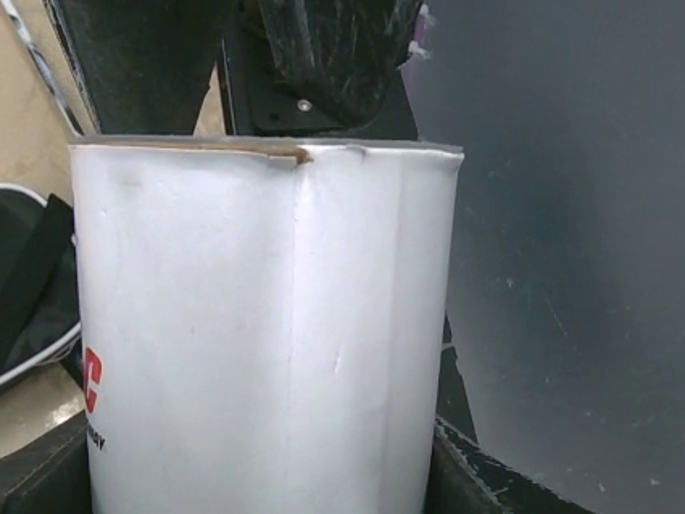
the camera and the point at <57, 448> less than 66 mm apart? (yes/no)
no
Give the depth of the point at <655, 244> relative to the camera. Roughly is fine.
approx. 441 mm
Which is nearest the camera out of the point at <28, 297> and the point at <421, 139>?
the point at <28, 297>
